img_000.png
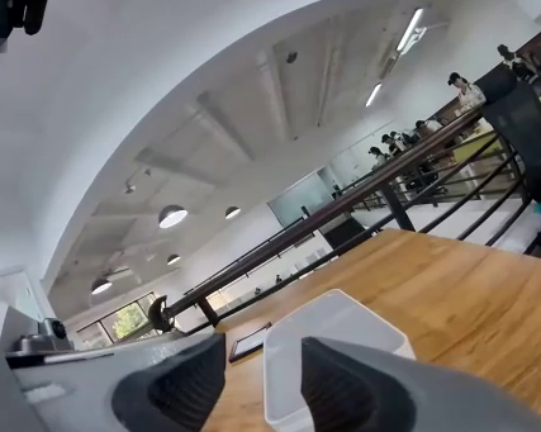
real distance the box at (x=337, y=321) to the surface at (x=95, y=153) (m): 2.098
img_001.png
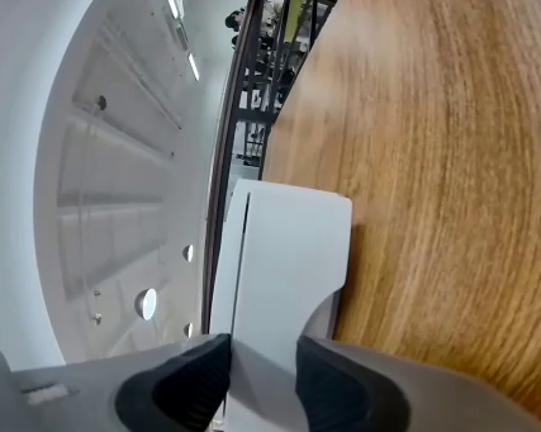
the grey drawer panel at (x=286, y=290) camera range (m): 0.105
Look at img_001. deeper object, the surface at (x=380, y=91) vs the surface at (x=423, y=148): surface at (x=380, y=91)
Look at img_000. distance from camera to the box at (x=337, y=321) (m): 0.304
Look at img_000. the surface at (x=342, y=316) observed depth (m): 0.310
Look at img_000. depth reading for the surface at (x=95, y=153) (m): 1.323
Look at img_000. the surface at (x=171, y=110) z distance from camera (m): 1.329
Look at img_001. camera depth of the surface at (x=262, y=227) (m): 0.111
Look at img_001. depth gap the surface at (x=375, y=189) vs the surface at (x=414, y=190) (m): 0.032
